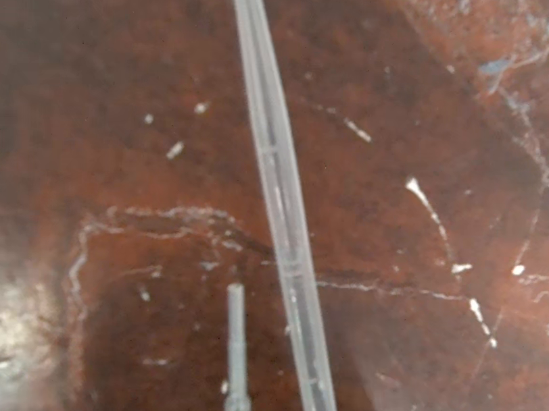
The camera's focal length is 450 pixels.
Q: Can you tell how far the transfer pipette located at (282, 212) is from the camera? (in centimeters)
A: Looks like 8.3 centimeters.
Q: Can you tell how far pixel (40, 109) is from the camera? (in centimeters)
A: Looks like 7.4 centimeters.
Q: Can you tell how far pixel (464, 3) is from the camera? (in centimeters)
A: Looks like 8.2 centimeters.
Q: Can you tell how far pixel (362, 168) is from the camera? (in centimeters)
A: Looks like 8.4 centimeters.
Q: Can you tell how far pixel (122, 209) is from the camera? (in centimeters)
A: Looks like 7.8 centimeters.
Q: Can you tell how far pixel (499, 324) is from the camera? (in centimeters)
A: Looks like 9.5 centimeters.
